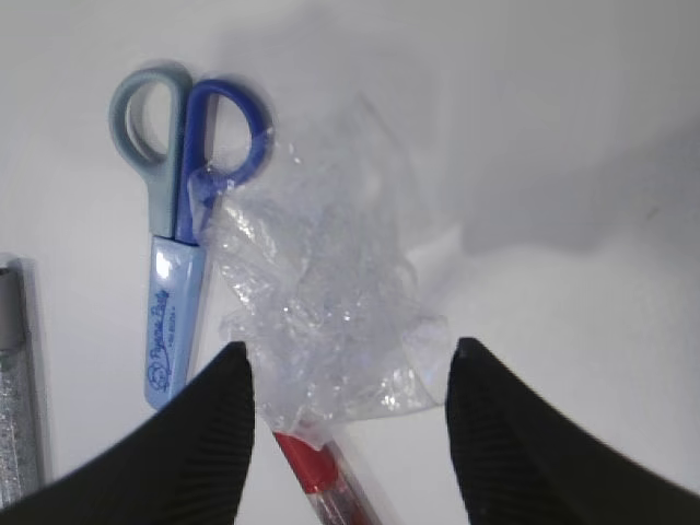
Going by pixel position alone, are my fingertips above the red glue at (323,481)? Yes
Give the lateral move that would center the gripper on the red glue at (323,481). Left by 0.3 inches
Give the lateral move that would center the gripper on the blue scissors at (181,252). Left by 2.2 inches
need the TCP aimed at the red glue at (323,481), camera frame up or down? Down
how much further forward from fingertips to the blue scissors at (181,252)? Roughly 2.7 inches
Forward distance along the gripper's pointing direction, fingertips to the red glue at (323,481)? Roughly 1.4 inches
